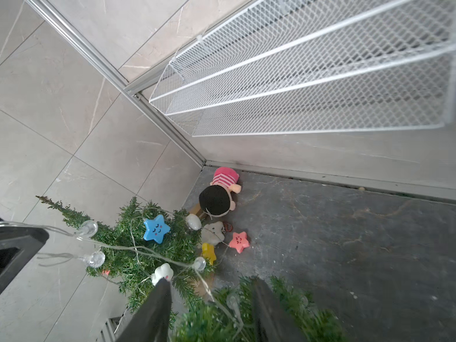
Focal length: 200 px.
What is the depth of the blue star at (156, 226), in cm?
40.8
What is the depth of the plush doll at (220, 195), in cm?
68.0
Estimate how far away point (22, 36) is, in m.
0.536
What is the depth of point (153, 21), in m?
0.403
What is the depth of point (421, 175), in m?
0.364
